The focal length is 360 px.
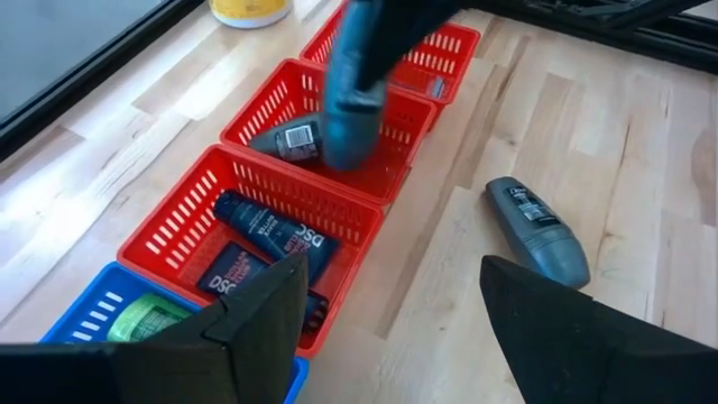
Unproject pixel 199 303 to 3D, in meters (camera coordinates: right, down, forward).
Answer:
(-0.101, 0.061, 0.224)

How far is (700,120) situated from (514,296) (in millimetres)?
449

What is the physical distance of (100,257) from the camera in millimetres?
301

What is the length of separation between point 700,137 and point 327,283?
15.97 inches

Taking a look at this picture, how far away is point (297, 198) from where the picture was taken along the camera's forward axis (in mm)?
292

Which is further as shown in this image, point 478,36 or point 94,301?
point 478,36

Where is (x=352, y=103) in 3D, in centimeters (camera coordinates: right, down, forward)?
(-0.6, -6.6, 23.5)

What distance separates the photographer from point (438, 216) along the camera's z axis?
0.324 meters

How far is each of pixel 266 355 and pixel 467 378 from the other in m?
0.227

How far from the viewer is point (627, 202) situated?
0.331 m

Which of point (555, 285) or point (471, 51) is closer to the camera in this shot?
point (555, 285)

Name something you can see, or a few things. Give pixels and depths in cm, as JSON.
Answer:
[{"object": "grey oval container", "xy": [353, 94], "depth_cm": 23.2}, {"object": "green packet", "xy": [140, 320], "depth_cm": 22.6}]

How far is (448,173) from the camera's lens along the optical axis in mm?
347

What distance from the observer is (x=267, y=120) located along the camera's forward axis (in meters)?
0.335

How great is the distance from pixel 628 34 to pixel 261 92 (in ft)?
1.394

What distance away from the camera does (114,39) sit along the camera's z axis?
41.7 cm

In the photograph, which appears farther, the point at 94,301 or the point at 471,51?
the point at 471,51

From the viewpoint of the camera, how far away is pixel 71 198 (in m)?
0.330
